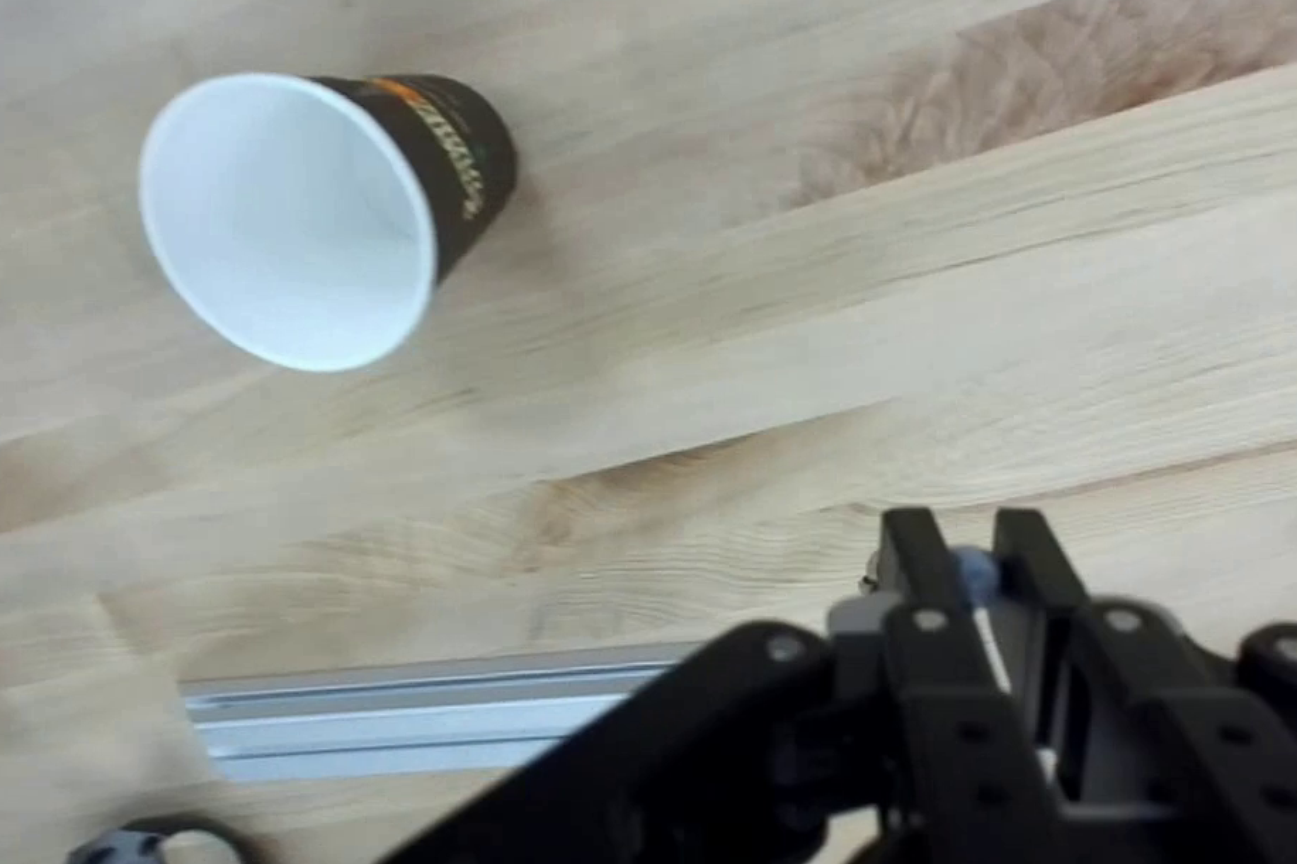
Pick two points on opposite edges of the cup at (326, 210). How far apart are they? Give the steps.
Physical size: about 8.3 cm
Opposite edges: (325, 370), (328, 78)
Size in pixels = sqrt((328 - 325)^2 + (370 - 78)^2) = 292 px
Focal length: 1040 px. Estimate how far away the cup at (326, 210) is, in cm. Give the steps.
Distance = focal length * physical size / size in pixels = 1040 * 8.3 / 292 = 29.6 cm
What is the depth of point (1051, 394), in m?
0.412
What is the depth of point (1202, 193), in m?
0.371
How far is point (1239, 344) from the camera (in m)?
0.395
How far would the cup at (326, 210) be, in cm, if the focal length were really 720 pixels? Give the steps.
Distance = focal length * physical size / size in pixels = 720 * 8.3 / 292 = 20.5 cm
